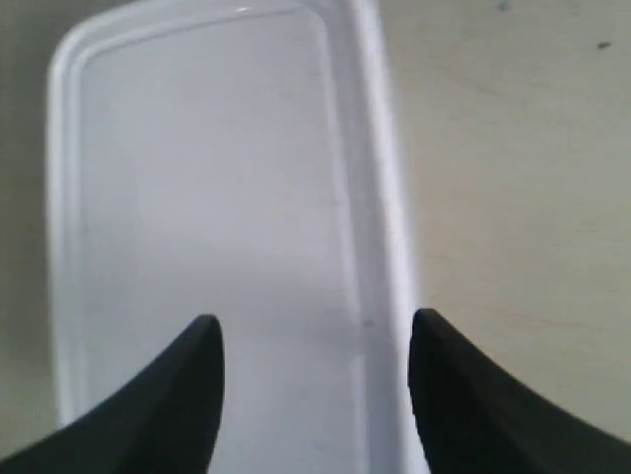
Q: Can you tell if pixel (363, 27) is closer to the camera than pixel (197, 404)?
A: nope
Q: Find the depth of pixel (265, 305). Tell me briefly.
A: Around 23 cm.
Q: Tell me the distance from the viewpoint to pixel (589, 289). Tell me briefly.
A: The depth is 18 cm.
